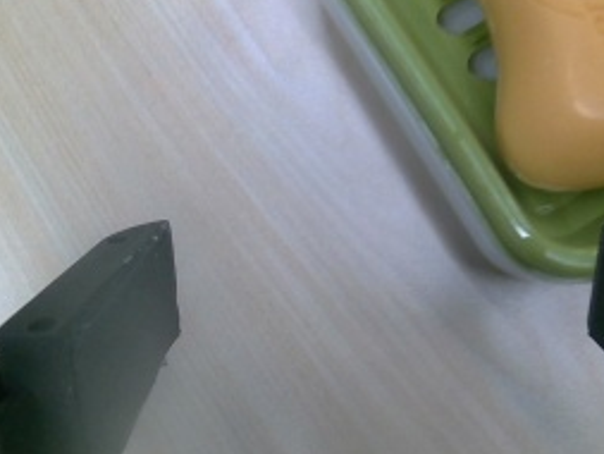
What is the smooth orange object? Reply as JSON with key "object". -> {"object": "bar of soap"}
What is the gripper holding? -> Nothing
For this image, is the camera closer to the spot at column 407, row 51 or not, when compared with the spot at column 411, row 338? -> yes
How far back from the lens is the orange soap bar located at column 586, row 60? I need it in cm. Number only. -> 11.4
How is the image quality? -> The image is somewhat soft and grainy, but the main objects are clear enough to make out.
